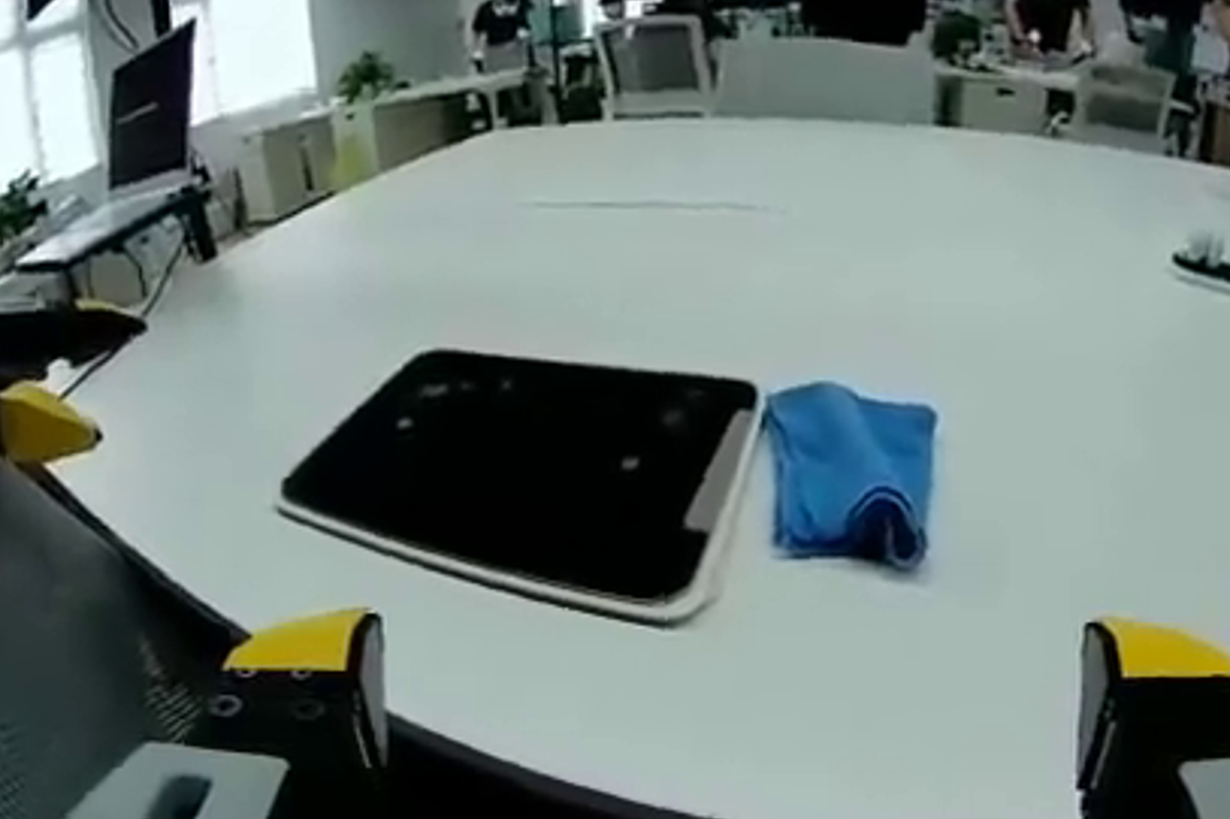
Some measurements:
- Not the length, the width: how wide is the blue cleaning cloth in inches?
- 2.6 inches
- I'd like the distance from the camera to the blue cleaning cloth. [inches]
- 9.8 inches
